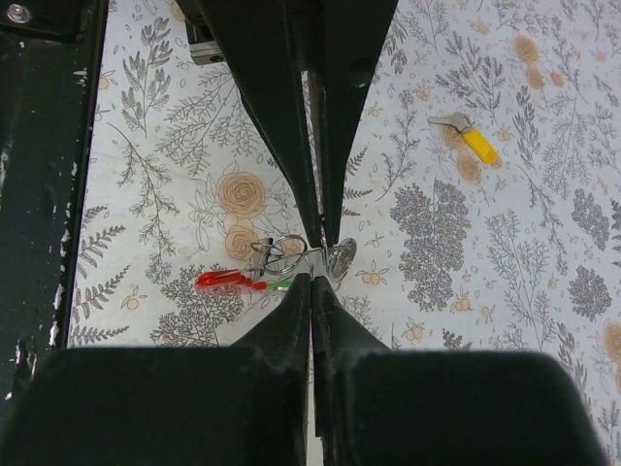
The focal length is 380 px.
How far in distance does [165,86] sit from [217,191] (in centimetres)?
9.8

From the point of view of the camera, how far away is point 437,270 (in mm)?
353

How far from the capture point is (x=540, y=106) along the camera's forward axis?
0.450m

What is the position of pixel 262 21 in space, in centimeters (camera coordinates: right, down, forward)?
(-1.3, -5.3, 9.3)

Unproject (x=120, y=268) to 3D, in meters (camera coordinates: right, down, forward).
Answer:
(-0.138, 0.022, 0.269)

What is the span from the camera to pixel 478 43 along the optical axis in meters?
0.441

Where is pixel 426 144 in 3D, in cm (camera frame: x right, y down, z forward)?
(11.3, -9.4, 38.2)

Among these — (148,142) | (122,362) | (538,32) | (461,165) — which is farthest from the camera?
(538,32)

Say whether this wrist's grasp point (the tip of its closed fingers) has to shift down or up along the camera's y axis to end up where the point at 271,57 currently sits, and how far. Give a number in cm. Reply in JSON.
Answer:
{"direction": "up", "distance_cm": 6.8}

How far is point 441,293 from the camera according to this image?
0.349 m

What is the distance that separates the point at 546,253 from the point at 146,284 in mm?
391

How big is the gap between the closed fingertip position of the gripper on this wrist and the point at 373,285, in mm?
189

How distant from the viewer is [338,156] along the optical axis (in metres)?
0.136

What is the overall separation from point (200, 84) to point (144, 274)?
164 mm

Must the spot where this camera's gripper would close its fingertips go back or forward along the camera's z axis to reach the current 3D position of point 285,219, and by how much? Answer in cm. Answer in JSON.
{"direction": "forward", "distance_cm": 16.7}

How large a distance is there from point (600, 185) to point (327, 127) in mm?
473

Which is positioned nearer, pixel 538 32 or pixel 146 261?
pixel 146 261

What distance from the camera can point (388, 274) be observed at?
33.6cm

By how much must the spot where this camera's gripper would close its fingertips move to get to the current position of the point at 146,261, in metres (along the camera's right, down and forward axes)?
(-0.122, -0.001, 0.126)

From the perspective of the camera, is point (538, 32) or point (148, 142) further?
point (538, 32)

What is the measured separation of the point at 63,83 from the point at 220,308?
20.8 centimetres

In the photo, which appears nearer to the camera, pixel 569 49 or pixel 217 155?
pixel 217 155

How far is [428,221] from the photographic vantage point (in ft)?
1.187

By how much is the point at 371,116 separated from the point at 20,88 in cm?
28.5

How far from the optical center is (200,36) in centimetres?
15.1

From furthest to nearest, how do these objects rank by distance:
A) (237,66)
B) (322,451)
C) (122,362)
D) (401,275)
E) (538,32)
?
(538,32) > (401,275) > (237,66) > (322,451) > (122,362)

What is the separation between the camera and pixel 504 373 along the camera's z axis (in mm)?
33
